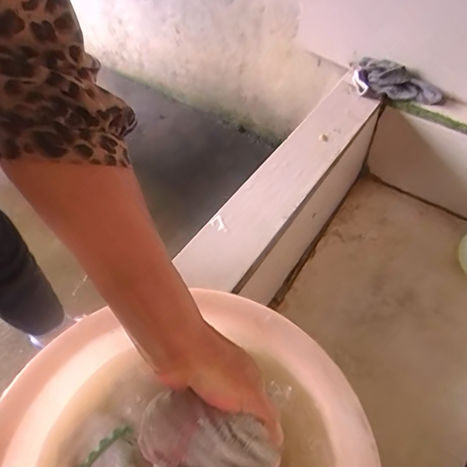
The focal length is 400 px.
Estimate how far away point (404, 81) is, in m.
0.832
